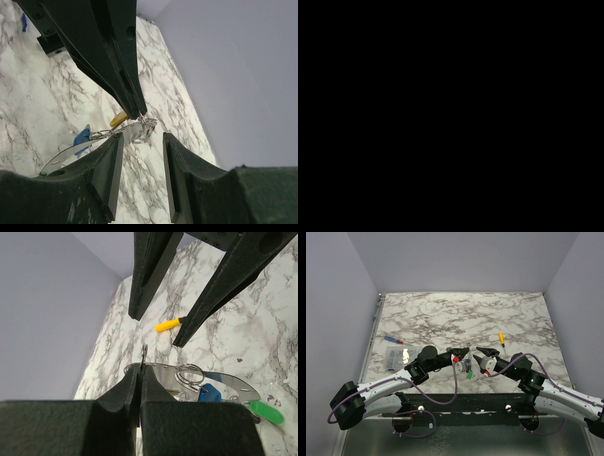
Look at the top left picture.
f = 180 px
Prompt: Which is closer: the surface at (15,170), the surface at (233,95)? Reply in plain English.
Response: The surface at (15,170), I think.

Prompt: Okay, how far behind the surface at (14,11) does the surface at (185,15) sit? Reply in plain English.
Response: It's 15.9 inches deeper.

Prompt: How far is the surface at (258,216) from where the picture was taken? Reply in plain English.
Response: Estimated at 1.1 inches.

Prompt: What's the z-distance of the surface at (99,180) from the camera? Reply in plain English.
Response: It's about 3.1 inches away.

